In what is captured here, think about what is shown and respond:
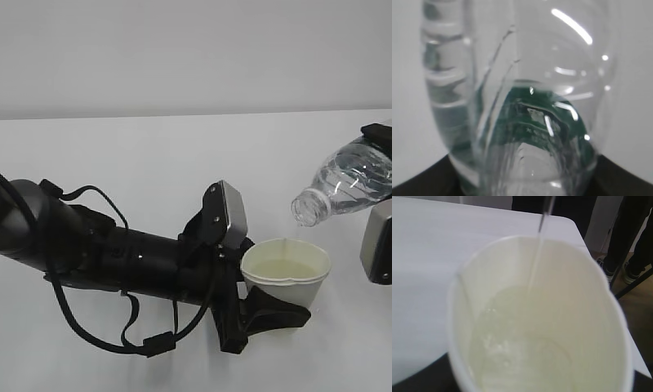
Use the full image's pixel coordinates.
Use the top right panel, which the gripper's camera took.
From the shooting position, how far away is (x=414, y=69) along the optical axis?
287 mm

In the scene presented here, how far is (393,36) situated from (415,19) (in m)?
0.053

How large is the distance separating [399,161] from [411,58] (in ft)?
0.454

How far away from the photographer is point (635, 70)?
1.091 ft

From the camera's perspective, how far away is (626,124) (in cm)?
32.4

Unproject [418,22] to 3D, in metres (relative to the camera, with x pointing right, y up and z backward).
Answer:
(-0.152, 0.098, -0.292)

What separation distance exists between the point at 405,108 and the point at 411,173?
0.094 meters

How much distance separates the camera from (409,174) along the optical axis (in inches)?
11.18

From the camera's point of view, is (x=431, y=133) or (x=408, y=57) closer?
(x=408, y=57)

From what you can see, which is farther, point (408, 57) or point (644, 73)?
point (644, 73)

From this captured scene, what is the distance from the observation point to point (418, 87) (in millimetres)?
297

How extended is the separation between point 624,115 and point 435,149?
0.321 meters

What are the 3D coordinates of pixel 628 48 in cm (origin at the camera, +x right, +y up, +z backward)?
(17.5, 7.0, -33.6)

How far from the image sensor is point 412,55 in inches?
11.11

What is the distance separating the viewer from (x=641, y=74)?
33.3cm

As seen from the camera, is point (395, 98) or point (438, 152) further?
point (438, 152)

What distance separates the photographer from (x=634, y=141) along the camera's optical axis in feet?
1.068
